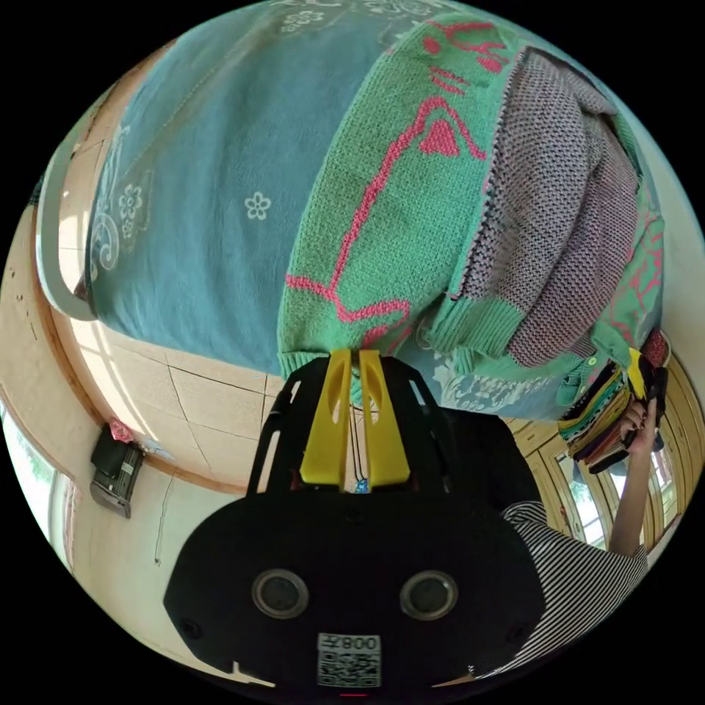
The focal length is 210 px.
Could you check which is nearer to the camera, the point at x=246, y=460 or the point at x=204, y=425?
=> The point at x=204, y=425.
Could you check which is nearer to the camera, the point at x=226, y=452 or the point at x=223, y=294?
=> The point at x=223, y=294.
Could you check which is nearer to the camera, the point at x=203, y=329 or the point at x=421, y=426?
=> The point at x=421, y=426.
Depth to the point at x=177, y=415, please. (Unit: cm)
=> Around 115.3 centimeters.
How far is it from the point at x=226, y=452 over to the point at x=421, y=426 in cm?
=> Around 196.7 centimeters.
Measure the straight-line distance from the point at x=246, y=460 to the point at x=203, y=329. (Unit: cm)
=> Around 185.4 centimeters.
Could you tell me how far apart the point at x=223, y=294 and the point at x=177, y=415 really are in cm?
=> Around 160.4 centimeters.
